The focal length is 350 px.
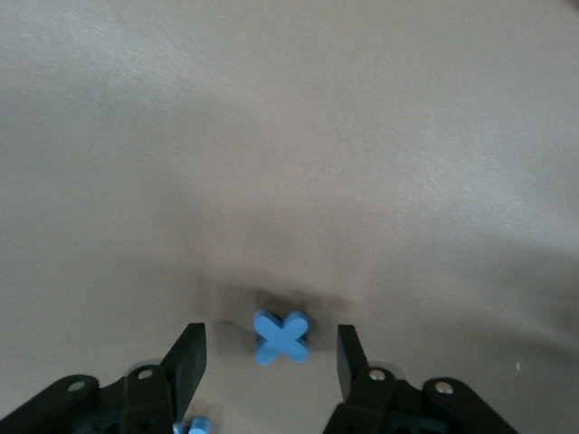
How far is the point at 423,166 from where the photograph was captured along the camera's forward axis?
0.15 meters

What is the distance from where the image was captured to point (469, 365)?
16.9cm

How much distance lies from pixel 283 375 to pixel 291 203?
0.274 ft

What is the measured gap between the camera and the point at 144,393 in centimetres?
10.2

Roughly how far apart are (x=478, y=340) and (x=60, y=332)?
19.8cm

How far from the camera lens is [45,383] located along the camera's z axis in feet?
0.55

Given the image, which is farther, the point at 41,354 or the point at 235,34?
the point at 41,354

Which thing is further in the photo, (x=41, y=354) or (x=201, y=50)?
(x=41, y=354)

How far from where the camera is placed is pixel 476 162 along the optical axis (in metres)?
0.15

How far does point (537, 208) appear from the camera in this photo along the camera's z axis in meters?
0.15

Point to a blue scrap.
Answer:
(193,426)

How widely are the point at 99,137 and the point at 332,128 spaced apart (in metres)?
0.10

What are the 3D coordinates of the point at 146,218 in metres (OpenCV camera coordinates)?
(-0.064, -0.001, 0.153)

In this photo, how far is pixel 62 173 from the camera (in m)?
0.15

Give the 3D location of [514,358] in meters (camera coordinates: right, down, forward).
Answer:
(0.108, 0.067, 0.168)

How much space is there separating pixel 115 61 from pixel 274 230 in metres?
0.10

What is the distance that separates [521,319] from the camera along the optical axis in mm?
165
